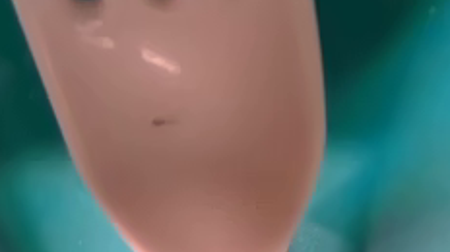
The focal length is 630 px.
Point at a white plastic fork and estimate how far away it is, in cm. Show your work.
Position in the image: (181, 68)
Endpoints: (72, 157), (319, 64)
Apparent size = sqrt((319 - 72)^2 + (157 - 64)^2) = 264 px
Actual size ≈ 2.7 cm
Depth = focal length * actual size / apparent size = 630 * 2.7 / 264 = 6.4 cm
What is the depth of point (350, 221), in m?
0.078
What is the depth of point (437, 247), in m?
0.082
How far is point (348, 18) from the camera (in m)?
0.059
